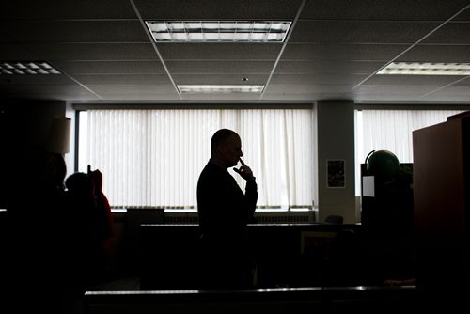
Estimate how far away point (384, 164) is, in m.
3.246
